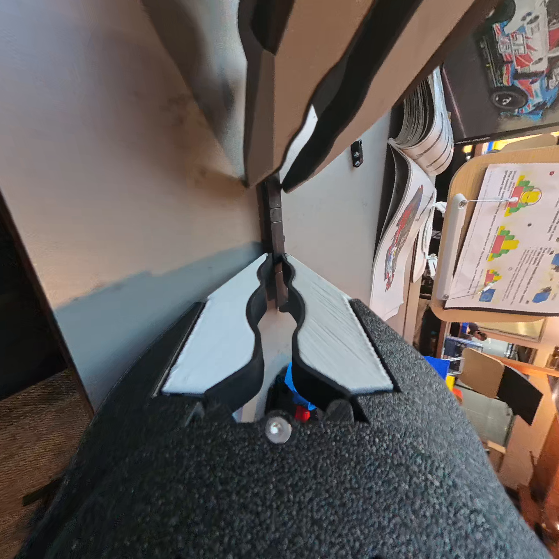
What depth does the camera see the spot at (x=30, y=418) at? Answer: 22.7 inches.
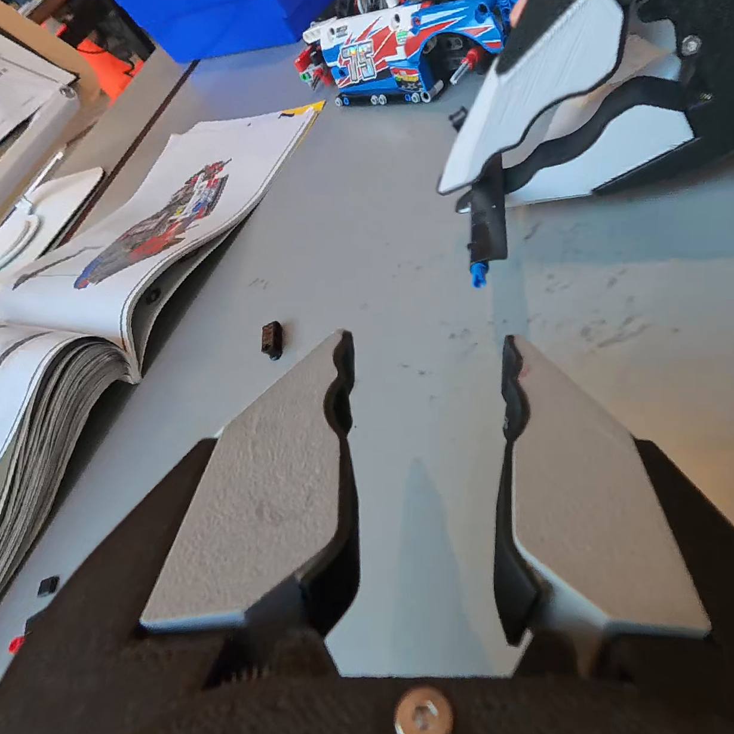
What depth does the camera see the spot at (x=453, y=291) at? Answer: 9.0 inches.
